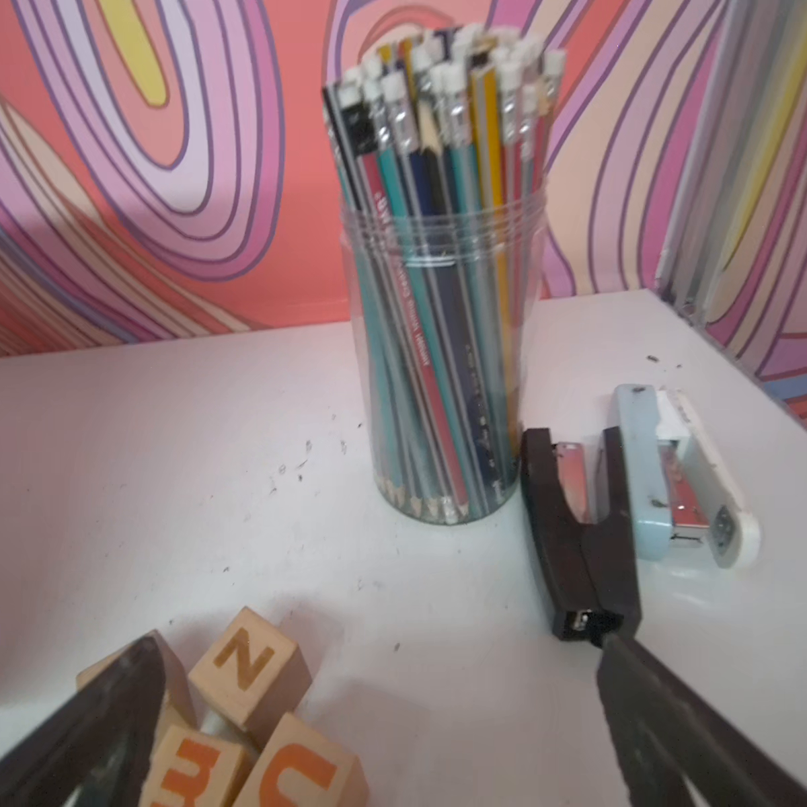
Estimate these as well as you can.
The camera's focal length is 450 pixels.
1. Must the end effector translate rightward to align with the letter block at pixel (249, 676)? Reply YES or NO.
NO
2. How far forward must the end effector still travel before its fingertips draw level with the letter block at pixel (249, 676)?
4.3 centimetres
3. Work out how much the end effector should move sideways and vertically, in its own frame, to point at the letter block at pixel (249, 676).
5.2 centimetres to the left, then 7.0 centimetres down
